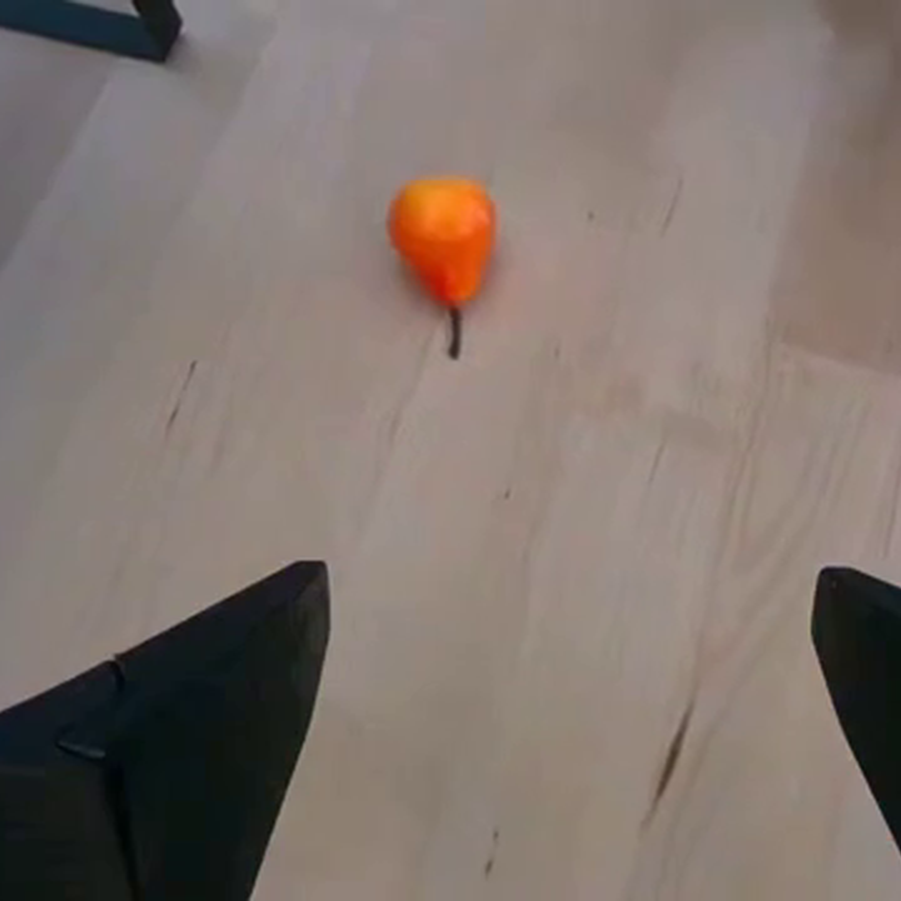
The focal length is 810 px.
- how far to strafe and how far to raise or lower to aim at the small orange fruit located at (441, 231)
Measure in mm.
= 25 to the left; 38 up
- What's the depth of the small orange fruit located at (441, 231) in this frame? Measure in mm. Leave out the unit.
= 228
